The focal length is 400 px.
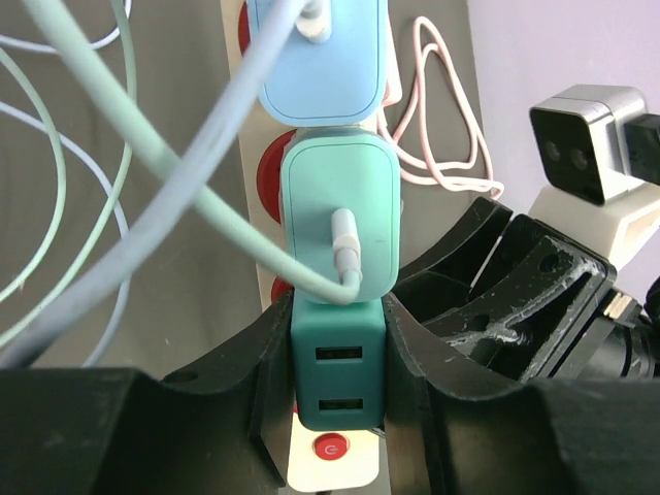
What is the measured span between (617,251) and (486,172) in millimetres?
409

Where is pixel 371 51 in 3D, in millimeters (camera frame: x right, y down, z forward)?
(9, -47, 95)

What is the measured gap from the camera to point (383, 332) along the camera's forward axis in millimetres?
112

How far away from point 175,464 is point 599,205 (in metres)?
0.177

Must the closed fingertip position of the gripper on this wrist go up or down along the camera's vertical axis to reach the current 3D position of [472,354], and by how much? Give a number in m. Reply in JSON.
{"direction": "down", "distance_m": 0.023}

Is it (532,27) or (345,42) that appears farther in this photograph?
(532,27)

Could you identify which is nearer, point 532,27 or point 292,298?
point 292,298

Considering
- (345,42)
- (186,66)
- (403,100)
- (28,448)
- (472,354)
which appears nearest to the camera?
(28,448)

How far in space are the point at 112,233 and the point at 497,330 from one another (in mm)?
198

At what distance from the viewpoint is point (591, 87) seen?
0.167 meters

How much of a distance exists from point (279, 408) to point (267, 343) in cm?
2.2

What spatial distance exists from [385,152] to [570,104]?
4.20 inches

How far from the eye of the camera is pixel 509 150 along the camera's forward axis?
56.9 cm

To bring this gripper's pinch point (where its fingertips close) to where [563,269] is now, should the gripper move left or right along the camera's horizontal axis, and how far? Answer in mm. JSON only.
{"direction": "right", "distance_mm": 79}

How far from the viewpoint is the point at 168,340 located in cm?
23.5

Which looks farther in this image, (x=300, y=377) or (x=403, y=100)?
(x=403, y=100)

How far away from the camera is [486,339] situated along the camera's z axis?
15.1 cm

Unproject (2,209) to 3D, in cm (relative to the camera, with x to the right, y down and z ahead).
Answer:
(-15.5, -1.8, 18.6)

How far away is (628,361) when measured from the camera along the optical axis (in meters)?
0.172

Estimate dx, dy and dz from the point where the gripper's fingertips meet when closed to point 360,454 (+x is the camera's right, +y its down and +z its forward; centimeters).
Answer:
(1.1, 7.8, 4.0)

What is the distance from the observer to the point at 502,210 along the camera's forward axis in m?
0.192

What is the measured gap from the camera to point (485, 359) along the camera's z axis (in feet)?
0.535

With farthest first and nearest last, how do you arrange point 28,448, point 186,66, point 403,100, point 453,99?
point 453,99
point 403,100
point 186,66
point 28,448

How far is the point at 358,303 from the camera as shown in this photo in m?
0.116

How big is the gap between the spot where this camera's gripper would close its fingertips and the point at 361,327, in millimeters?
39

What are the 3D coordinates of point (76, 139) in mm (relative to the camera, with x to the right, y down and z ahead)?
(-135, -57, 208)

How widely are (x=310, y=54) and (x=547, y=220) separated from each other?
14.7 centimetres
